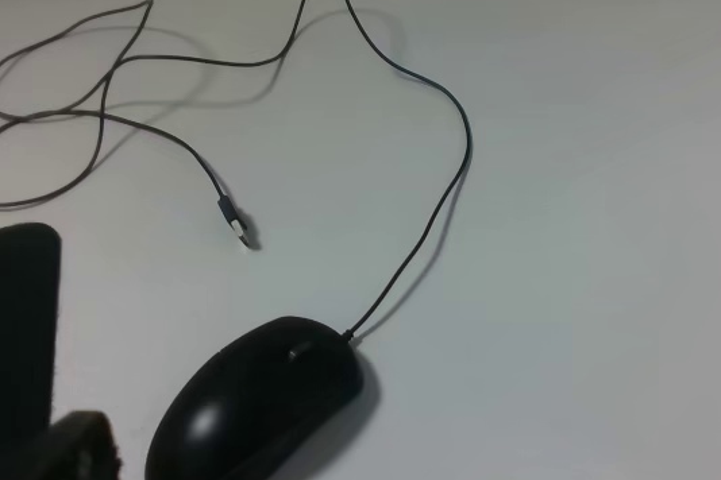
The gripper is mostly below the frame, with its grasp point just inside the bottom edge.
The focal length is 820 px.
distance, fingertips to the black mouse - 26.3 cm.
the small plug distance along gripper axis - 35.5 cm.
side offset from the jaws to the small plug - Left by 9.3 cm.
